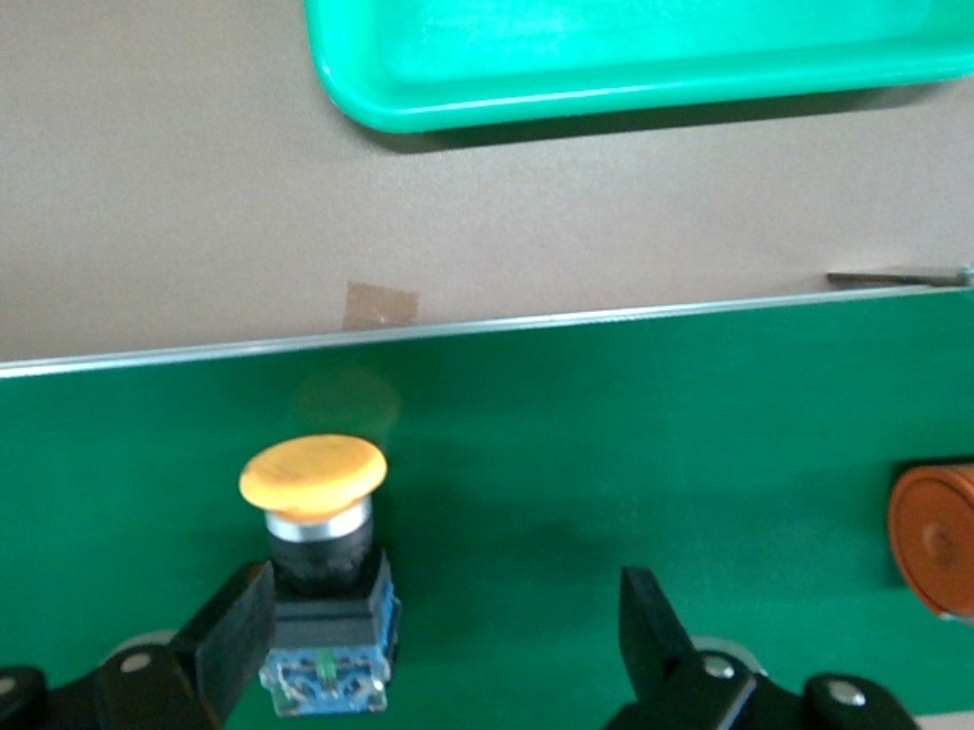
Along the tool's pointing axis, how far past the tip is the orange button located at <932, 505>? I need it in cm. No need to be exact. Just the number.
1
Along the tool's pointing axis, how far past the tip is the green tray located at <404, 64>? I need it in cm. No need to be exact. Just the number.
8
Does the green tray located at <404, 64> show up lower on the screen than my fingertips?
no
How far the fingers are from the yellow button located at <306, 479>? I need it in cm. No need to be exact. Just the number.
5
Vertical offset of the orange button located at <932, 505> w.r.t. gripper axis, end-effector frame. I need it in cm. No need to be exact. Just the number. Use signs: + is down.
-2
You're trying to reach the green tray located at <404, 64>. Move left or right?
left
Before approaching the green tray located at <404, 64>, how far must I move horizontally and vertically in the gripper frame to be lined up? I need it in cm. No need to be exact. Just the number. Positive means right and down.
[-2, -17]
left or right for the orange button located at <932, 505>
right
